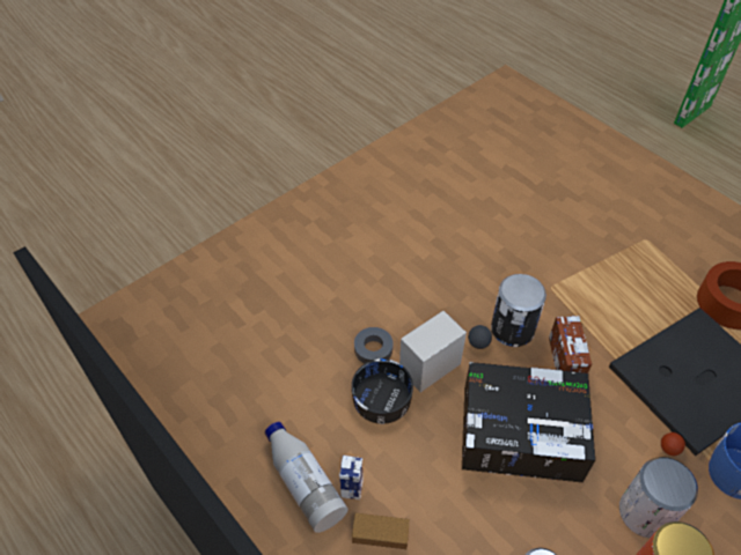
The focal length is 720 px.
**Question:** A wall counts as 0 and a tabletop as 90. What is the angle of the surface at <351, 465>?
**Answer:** About 90 degrees

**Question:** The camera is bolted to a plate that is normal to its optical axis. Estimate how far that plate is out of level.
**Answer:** About 39 degrees

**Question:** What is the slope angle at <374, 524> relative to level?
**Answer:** About 0 degrees

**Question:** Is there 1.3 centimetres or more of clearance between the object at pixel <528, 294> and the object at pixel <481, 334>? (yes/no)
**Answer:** No

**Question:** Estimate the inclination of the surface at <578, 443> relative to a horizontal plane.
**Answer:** About 0 degrees

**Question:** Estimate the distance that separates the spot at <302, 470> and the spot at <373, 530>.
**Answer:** About 12.7 centimetres

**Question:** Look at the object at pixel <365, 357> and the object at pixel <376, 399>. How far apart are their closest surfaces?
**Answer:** About 1.2 centimetres

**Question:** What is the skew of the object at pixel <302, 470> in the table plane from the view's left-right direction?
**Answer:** About 57 degrees

